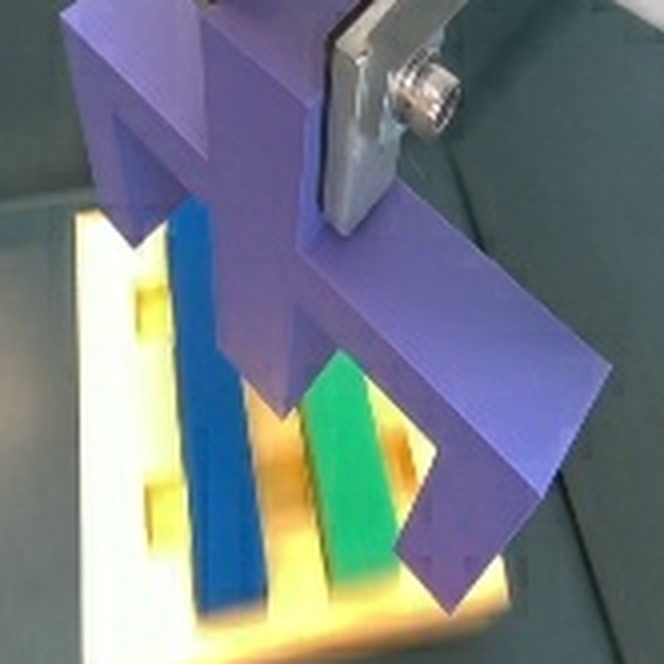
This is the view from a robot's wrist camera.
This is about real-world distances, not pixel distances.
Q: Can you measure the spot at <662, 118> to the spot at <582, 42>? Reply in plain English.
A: The real-world distance between the spot at <662, 118> and the spot at <582, 42> is approximately 79mm.
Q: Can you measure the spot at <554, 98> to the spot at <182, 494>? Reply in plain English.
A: The real-world distance between the spot at <554, 98> and the spot at <182, 494> is approximately 352mm.
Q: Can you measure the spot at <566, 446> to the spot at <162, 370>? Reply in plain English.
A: The real-world distance between the spot at <566, 446> and the spot at <162, 370> is approximately 293mm.
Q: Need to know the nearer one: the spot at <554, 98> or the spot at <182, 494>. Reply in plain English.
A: Of the spot at <554, 98> and the spot at <182, 494>, the camera is closer to the spot at <182, 494>.
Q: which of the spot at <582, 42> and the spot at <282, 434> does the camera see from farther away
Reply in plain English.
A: Seen from the camera, of the spot at <582, 42> and the spot at <282, 434> the further one is the spot at <582, 42>.
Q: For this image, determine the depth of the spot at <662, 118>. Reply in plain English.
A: The z-distance from the camera to the spot at <662, 118> is 434mm.
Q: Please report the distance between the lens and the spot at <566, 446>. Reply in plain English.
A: The spot at <566, 446> is at a depth of 131mm.
